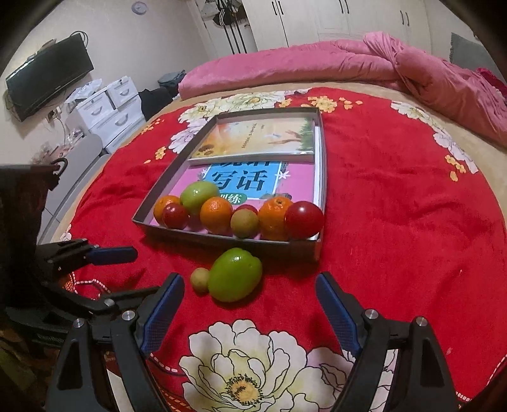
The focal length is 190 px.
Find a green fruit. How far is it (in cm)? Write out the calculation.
Location: (236, 272)
Endpoints: (213, 263), (253, 289)
Size in pixels = sqrt((253 - 213)^2 + (289 - 263)^2) = 48 px
Actual size ≈ 4.1 cm
Depth = focal length * actual size / size in pixels = 190 * 4.1 / 48 = 16.2 cm
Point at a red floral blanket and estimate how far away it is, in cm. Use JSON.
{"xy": [414, 229], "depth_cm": 15.6}
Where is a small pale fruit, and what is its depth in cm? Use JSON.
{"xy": [199, 278], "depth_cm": 17.7}
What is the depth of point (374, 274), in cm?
14.0
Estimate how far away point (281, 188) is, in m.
0.234
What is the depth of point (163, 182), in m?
0.268
